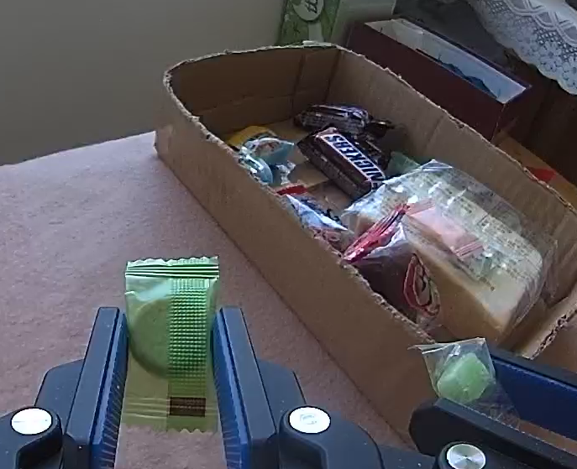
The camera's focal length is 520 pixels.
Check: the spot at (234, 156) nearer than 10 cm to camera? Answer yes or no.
No

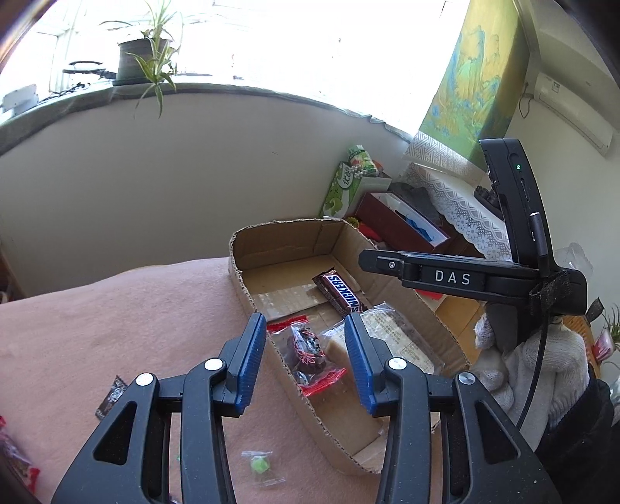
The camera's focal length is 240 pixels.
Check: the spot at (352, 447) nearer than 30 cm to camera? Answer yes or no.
Yes

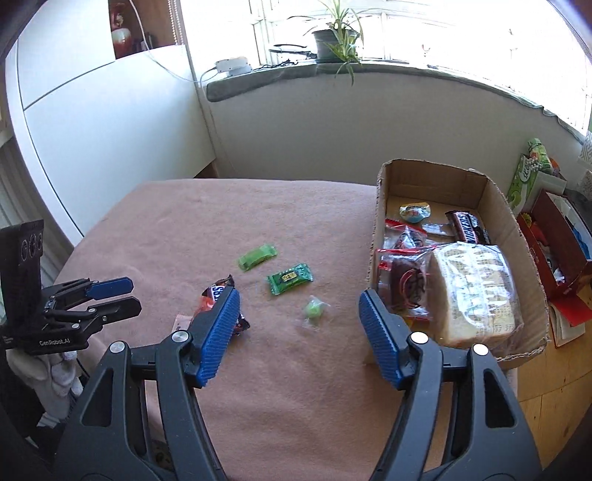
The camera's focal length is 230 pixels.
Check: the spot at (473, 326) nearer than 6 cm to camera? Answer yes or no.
No

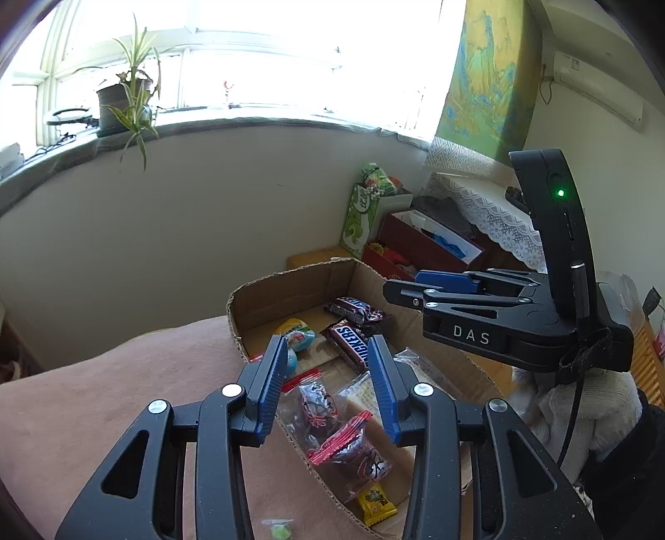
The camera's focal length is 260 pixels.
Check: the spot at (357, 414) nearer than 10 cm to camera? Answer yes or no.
No

